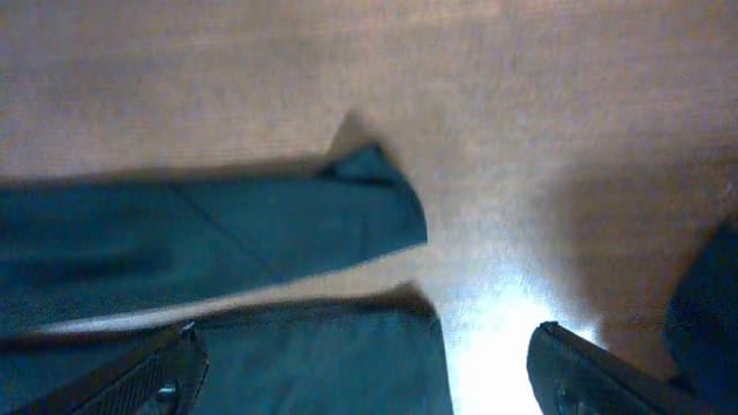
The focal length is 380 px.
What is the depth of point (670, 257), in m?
0.218
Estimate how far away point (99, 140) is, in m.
0.242
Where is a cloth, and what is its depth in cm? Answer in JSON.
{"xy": [117, 247], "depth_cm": 24.4}
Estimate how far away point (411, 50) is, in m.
0.217
